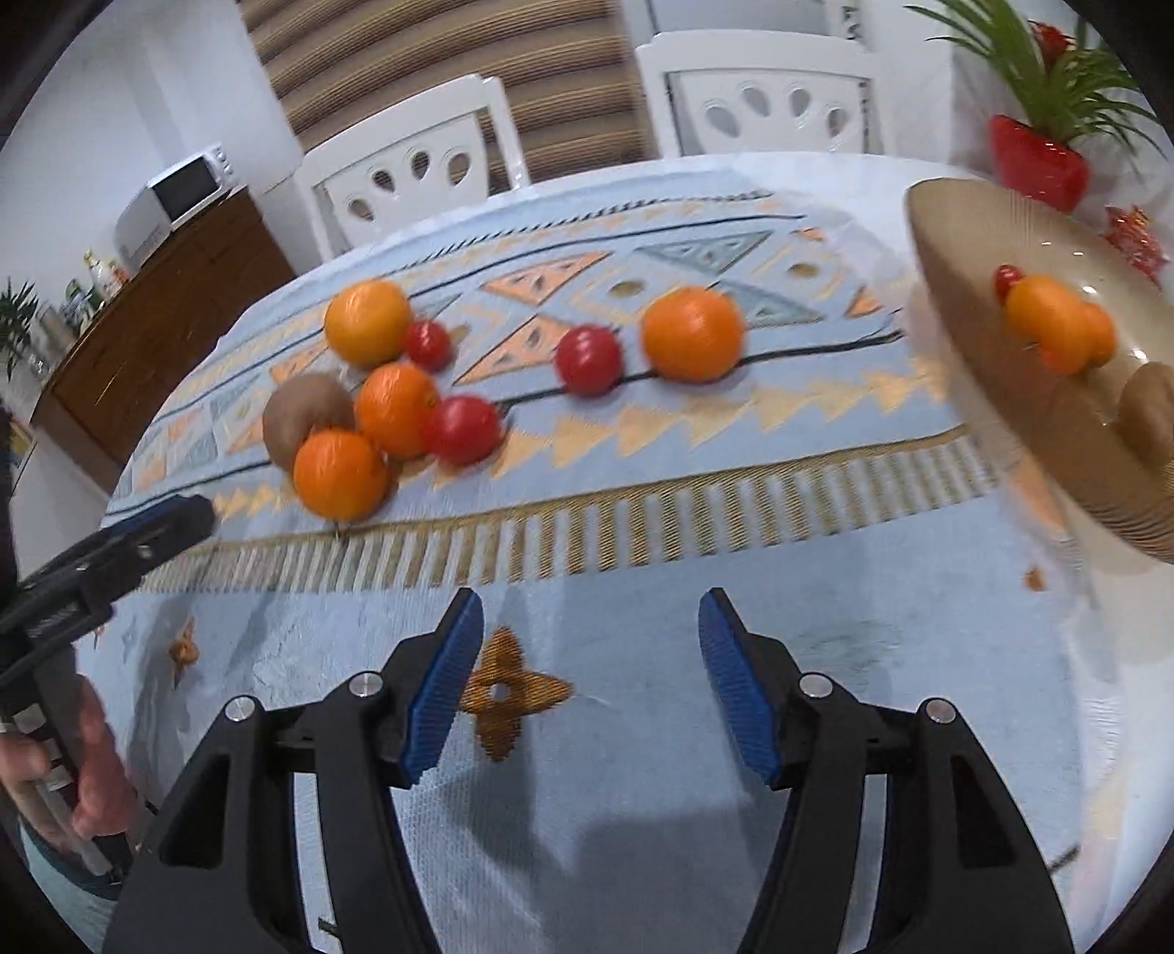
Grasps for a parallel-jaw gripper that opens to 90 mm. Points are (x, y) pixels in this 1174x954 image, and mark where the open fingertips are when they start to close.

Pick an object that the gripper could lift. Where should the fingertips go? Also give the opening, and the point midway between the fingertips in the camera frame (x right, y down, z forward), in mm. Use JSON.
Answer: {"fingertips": [[616, 395], [754, 310]], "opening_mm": 81, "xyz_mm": [44, -58, 183]}

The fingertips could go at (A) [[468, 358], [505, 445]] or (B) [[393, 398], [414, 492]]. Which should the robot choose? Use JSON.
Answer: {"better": "B", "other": "slips"}

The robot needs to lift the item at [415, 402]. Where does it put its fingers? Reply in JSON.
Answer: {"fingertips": [[321, 539], [445, 390]]}

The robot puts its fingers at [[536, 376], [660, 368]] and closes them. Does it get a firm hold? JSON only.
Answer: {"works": false, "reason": "blocked"}

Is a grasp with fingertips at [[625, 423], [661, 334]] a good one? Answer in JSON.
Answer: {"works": false, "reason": "misses"}

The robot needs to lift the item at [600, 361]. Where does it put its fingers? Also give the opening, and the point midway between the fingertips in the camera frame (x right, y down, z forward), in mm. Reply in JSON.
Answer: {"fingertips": [[544, 412], [630, 333]], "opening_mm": 57, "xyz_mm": [1, -50, 193]}

